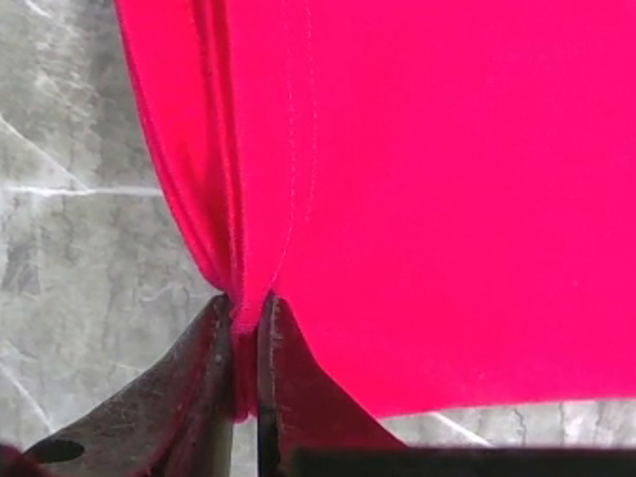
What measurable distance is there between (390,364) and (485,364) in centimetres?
2.5

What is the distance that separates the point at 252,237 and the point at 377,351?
0.045m

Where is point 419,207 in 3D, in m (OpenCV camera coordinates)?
(0.024, -0.008, 0.184)

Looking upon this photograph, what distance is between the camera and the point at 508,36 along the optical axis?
7.05 inches

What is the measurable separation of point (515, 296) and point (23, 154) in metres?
0.127

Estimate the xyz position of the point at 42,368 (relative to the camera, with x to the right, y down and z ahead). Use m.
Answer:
(-0.070, 0.033, 0.185)

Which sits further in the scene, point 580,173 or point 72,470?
point 580,173

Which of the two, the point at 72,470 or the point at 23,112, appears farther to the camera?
the point at 23,112

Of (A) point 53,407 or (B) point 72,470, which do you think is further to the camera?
(A) point 53,407

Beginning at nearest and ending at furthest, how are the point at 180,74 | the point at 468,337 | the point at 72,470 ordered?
the point at 72,470 → the point at 180,74 → the point at 468,337

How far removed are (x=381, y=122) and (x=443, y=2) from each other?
0.031 metres

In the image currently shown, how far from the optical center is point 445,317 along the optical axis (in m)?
0.189

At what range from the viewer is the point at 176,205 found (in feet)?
0.570

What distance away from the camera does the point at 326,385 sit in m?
0.098

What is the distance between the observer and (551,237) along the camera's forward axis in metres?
0.191

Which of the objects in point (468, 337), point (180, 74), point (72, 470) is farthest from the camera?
point (468, 337)

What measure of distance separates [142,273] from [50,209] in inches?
1.08

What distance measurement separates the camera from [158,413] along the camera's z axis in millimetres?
87

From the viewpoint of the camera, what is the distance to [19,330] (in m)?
0.182

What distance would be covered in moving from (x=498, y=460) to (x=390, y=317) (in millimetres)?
153

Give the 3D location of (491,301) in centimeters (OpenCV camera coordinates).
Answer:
(4.3, 1.6, 19.1)

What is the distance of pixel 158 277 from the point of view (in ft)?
0.605

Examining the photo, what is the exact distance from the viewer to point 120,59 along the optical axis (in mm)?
172
